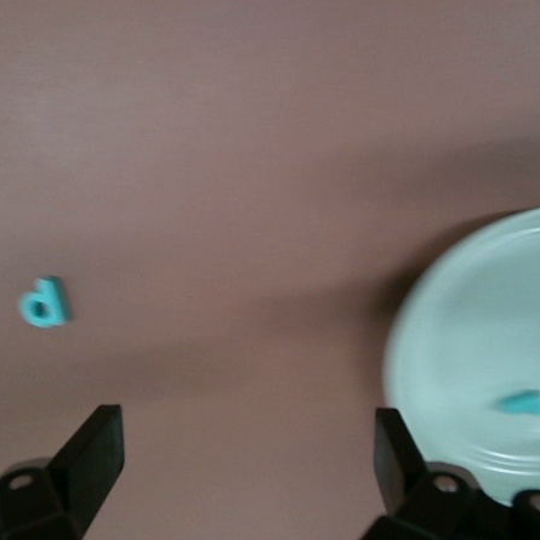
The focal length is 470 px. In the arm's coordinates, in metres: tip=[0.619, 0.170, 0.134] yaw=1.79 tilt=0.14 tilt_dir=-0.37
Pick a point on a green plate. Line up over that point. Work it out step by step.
Green plate: at (475, 322)
Spot straight below the gripper: (281, 294)
Gap right in the picture ≈ 0.120 m
Gap up in the picture ≈ -0.016 m
Picture right, in the arm's axes = (cos(yaw), sin(yaw)) = (cos(1.79), sin(1.79)) = (-0.217, 0.976)
Picture up, in the arm's axes = (-sin(yaw), cos(yaw)) = (-0.976, -0.217)
Move = gap right × picture right + gap up × picture up = 0.120 × (-0.217, 0.976) + (-0.016) × (-0.976, -0.217) = (-0.010, 0.121) m
Goal = tip + move = (0.619, 0.170) + (-0.010, 0.121) = (0.609, 0.291) m
Length of the move = √((-0.010)² + 0.121²) = 0.121 m
Already lined up (within 0.02 m)? 0.121 ≥ 0.02, so no
